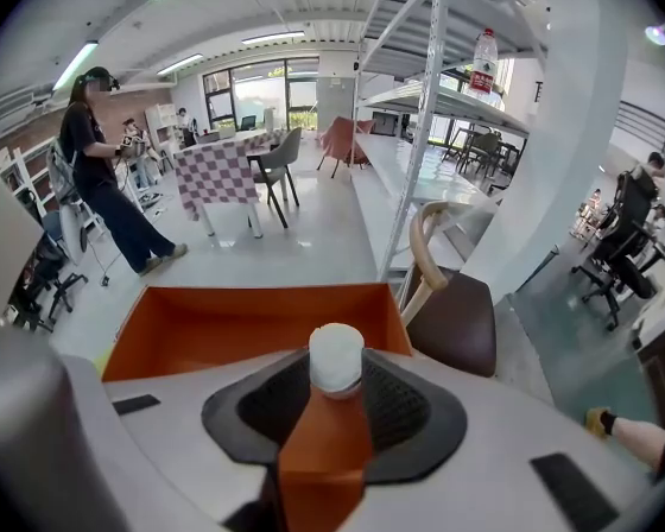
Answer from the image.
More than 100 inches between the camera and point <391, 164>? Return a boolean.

False

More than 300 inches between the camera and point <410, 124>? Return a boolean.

False

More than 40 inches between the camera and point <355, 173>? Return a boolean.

True

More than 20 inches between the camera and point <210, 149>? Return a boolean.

True

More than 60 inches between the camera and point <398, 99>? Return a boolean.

False

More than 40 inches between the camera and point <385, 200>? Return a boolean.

True

